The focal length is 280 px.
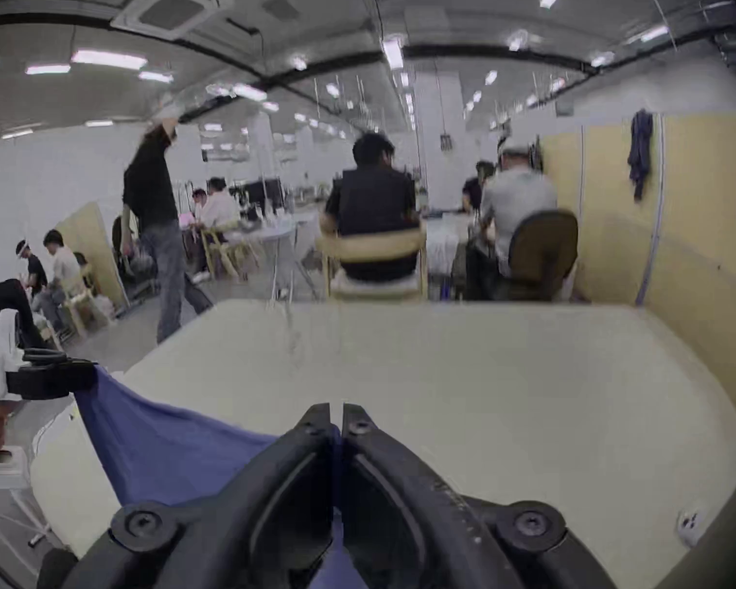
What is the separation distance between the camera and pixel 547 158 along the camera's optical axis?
2.268 m

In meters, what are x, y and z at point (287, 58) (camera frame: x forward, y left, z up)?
(4.698, 1.748, 5.537)

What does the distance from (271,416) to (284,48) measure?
7.403 m

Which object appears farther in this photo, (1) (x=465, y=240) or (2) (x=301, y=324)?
(1) (x=465, y=240)

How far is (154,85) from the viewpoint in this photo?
14.741ft

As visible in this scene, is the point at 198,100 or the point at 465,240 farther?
the point at 198,100

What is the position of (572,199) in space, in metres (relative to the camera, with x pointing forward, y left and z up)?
(1.907, -1.813, 0.806)

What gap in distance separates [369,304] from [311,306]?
0.777 ft

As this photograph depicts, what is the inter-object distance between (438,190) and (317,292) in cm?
490.0

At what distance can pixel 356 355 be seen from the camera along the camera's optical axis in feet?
2.570

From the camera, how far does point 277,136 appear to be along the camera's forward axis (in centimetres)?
643.1

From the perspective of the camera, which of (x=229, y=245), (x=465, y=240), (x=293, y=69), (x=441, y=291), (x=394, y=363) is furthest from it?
(x=293, y=69)

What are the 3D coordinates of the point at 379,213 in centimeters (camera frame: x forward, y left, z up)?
(119.7, -5.4, 35.9)

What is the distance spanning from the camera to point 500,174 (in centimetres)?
126.8

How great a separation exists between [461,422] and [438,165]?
623.9 centimetres

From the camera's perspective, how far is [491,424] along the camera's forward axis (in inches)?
20.17

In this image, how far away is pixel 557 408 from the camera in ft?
1.663

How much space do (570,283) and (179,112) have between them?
30.004ft

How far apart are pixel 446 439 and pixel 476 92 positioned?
25.359 feet

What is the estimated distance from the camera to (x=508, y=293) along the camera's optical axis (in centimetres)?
139.3

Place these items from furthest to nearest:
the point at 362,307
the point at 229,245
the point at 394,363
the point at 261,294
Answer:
the point at 229,245
the point at 261,294
the point at 362,307
the point at 394,363

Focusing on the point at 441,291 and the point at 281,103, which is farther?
the point at 281,103

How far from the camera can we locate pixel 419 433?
1.708ft
